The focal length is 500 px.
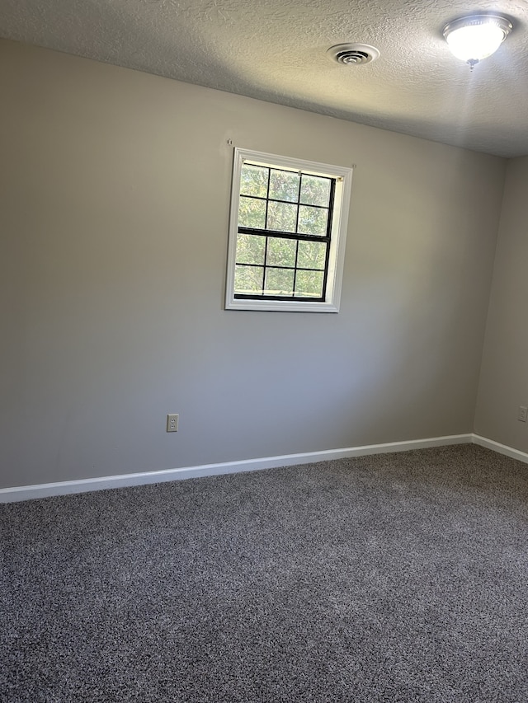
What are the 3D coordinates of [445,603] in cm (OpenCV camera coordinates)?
(81, 112, 223)

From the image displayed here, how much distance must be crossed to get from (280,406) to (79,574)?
177cm

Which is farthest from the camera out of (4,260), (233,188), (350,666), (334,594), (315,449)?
(315,449)

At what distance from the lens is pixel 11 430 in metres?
2.85

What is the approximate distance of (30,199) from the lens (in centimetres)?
270

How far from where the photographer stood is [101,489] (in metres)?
3.09

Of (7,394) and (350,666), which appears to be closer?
(350,666)

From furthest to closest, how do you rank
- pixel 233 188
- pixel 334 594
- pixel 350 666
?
pixel 233 188
pixel 334 594
pixel 350 666

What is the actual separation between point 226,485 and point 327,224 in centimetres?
196

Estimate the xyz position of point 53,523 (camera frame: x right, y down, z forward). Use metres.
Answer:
(-1.12, 0.92, 2.67)

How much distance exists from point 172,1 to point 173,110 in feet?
3.10

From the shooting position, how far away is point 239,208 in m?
3.30

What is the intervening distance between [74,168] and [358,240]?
1.97 metres

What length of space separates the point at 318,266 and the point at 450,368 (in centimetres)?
156

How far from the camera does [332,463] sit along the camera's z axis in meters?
3.78

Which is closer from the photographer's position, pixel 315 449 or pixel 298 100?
pixel 298 100

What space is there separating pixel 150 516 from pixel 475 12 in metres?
2.83

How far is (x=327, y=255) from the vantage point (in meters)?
3.67

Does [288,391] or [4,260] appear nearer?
[4,260]

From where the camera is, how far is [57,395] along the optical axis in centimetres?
293

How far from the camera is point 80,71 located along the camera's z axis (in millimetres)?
2723

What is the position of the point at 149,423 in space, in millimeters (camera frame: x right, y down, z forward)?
(-731, 459, 3207)

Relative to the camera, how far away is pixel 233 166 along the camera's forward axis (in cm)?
318
